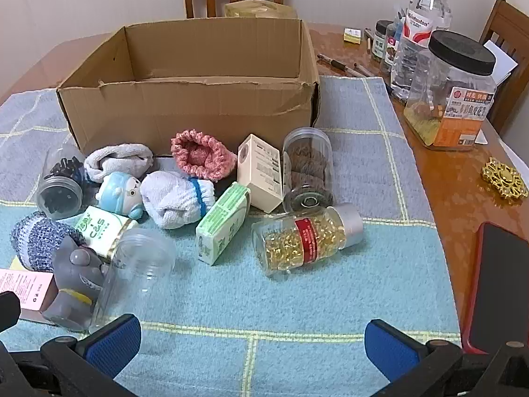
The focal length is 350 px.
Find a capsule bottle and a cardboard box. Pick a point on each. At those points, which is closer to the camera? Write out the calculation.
Capsule bottle: at (306, 239), depth: about 28.1 cm
Cardboard box: at (191, 105), depth: about 33.9 cm
Depths: 28.1 < 33.9
Answer: capsule bottle
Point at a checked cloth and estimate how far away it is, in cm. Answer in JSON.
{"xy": [312, 292], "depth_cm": 29.7}
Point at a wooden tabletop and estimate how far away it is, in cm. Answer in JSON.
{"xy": [452, 194], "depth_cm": 37.2}
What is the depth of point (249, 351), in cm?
26.7
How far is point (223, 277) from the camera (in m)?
0.308
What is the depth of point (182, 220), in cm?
31.4
